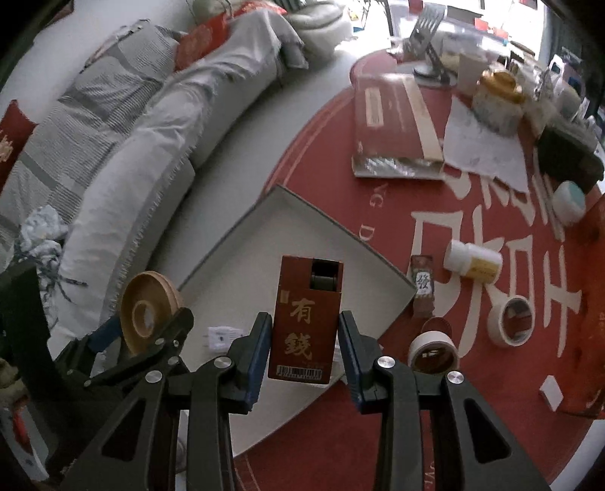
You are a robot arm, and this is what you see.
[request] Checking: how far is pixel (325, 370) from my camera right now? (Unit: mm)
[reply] 112 millimeters
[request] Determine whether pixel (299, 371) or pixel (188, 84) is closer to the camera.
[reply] pixel (299, 371)
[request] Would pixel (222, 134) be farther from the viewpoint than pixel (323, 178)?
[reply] yes
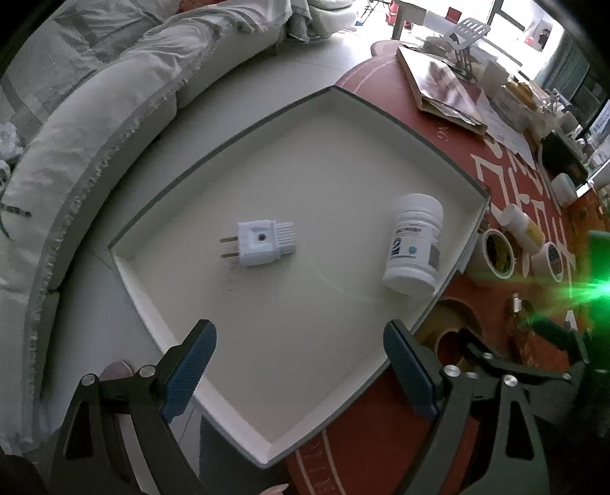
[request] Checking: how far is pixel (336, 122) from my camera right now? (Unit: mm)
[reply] 231 millimeters
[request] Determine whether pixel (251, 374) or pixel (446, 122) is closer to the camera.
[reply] pixel (251, 374)
